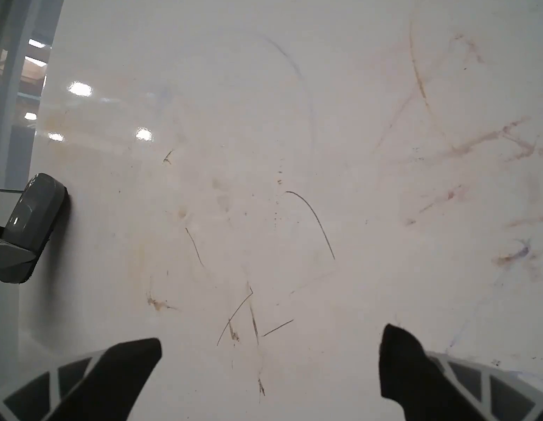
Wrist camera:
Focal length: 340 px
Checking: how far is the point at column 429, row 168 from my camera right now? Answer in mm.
about 200 mm
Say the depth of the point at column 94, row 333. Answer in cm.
about 33.5 cm
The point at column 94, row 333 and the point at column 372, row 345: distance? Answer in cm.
about 28.7 cm
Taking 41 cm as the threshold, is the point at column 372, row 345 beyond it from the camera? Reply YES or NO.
NO
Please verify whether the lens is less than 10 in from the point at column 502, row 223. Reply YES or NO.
YES
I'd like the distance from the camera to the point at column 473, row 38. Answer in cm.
about 19.4 cm
